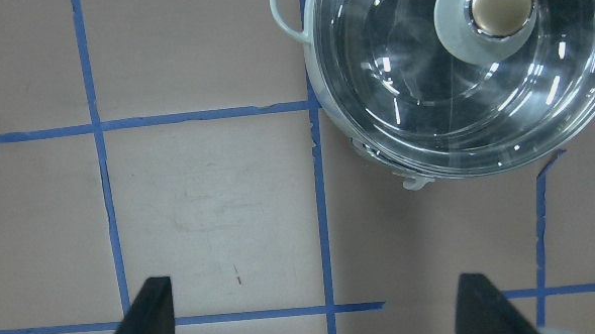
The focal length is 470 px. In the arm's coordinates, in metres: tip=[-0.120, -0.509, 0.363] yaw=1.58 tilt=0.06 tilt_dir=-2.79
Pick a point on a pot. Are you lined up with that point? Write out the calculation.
Pot: pixel (448, 42)
Going straight down, the gripper lands at: (305, 158)
Gap right in the picture ~ 0.100 m
Gap up in the picture ~ 0.101 m
Picture right, in the arm's axes = (cos(yaw), sin(yaw)) = (cos(1.58), sin(1.58)) = (-0.009, 1.000)
Picture up, in the arm's axes = (-sin(yaw), cos(yaw)) = (-1.000, -0.009)
Move = gap right * picture right + gap up * picture up = 0.100 * (-0.009, 1.000) + 0.101 * (-1.000, -0.009) = (-0.102, 0.099) m
New position = tip + move = (-0.120, -0.509) + (-0.102, 0.099) = (-0.222, -0.410) m
Length of the move = sqrt((-0.102)**2 + 0.099**2) = 0.142 m
Lined up (within 0.02 m)? 0.142 >= 0.02, so no
